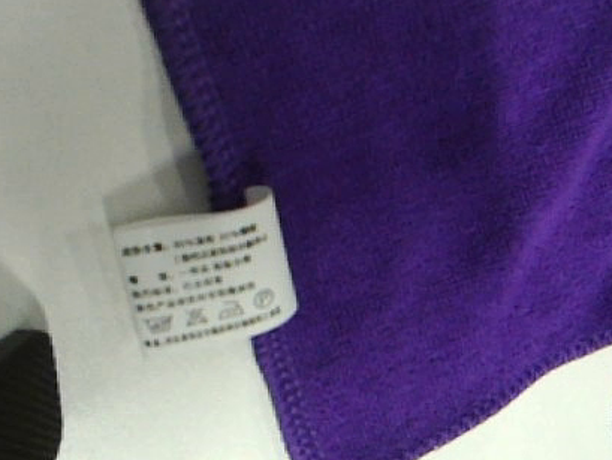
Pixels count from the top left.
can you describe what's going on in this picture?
a purple cloth is lying on a plain white surface, with a white care label sticking out from its left edge. the label has rows of small blurry print and a line of laundry symbols. a dark ridged piece, probably part of the gripper, shows at the lower left.
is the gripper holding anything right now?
doesn't look like it
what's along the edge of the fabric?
a band of matching purple stitching
Work out whether the spot at pixel <38, 432> or the spot at pixel <496, 253> is the more distant one.
the spot at pixel <496, 253>
What distance separates the cloth at <491, 87> from the camera?
0.145 meters
